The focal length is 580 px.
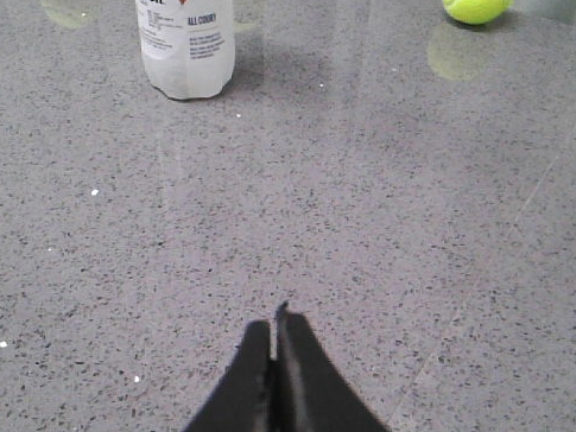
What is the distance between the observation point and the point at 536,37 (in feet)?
1.910

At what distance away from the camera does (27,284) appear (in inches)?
12.82

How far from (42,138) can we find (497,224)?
32.2 centimetres

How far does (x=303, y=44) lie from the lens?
550 mm

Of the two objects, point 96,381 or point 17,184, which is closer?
point 96,381

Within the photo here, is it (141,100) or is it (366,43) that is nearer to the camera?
(141,100)

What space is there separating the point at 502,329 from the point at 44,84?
38.9cm

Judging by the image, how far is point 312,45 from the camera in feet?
1.800

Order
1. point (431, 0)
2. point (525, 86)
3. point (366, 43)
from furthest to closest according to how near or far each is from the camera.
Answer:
point (431, 0), point (366, 43), point (525, 86)

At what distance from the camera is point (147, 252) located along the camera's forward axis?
0.347 metres

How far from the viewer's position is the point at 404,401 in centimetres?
28.7

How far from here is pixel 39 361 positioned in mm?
291

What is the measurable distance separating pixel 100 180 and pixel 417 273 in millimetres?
215

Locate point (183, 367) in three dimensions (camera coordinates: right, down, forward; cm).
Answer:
(-5.2, 7.6, 29.3)

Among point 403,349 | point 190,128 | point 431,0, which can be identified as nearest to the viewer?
point 403,349

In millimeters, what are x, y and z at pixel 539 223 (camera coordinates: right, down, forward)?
(162, 5, 385)

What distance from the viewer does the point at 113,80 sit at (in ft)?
1.589

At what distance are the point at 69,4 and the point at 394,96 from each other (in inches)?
13.62

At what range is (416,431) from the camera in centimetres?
27.7

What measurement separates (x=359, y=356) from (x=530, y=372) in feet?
0.281

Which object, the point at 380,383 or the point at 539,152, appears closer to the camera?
the point at 380,383

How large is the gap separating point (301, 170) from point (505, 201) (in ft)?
0.454

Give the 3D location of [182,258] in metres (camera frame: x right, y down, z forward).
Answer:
(-0.063, 0.025, 0.345)
